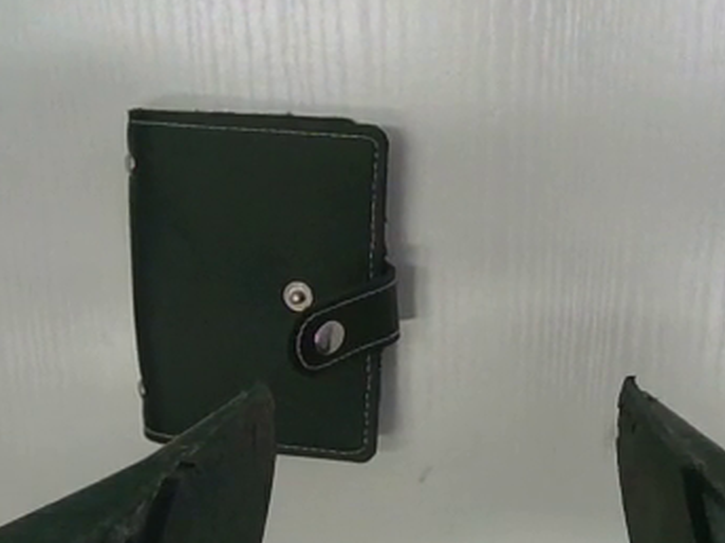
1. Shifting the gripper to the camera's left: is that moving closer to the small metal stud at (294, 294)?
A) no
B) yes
B
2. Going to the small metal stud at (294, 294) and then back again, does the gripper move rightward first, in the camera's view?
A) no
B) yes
A
